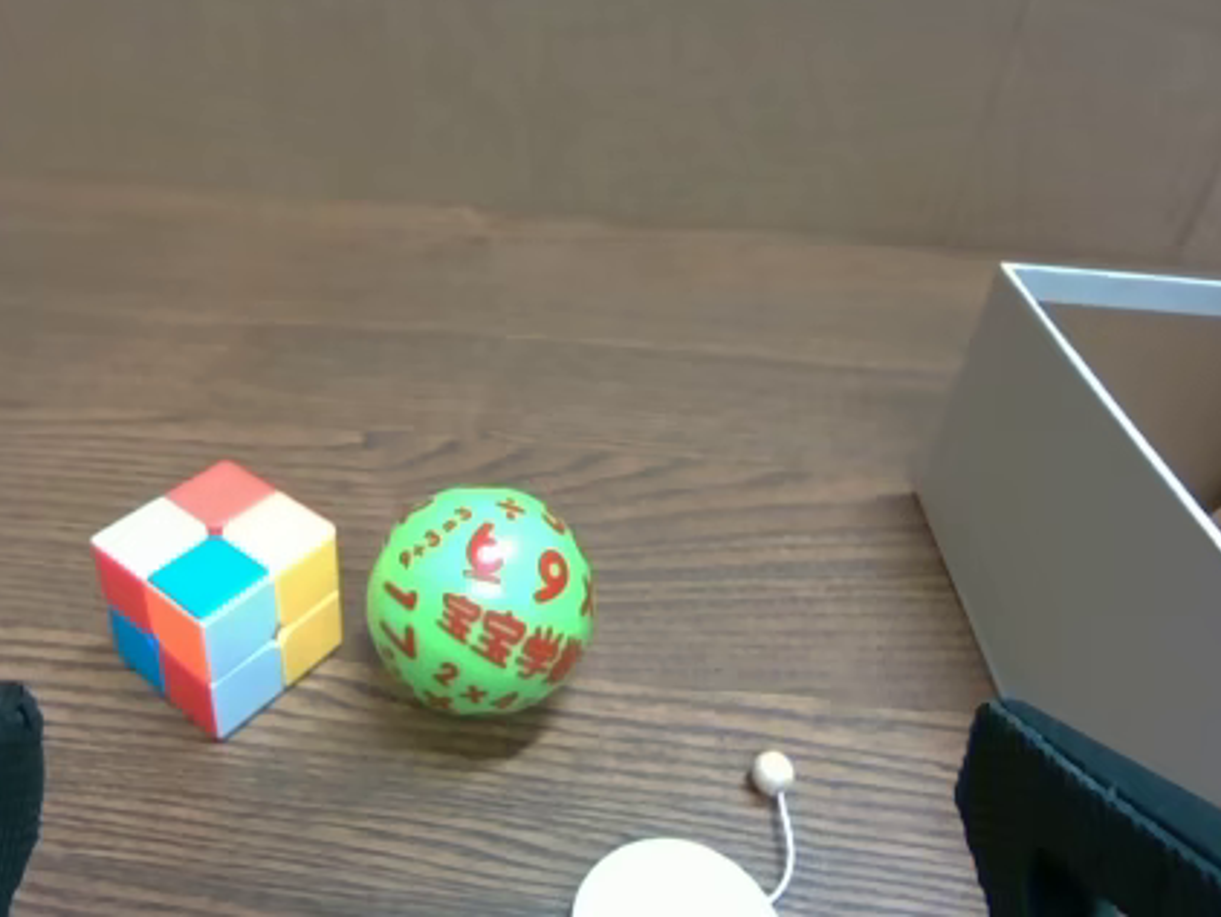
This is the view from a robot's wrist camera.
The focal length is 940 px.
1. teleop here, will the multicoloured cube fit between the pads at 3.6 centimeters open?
No
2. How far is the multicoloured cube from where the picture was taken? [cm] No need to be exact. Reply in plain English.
The distance from the camera to the multicoloured cube is 26 centimeters.
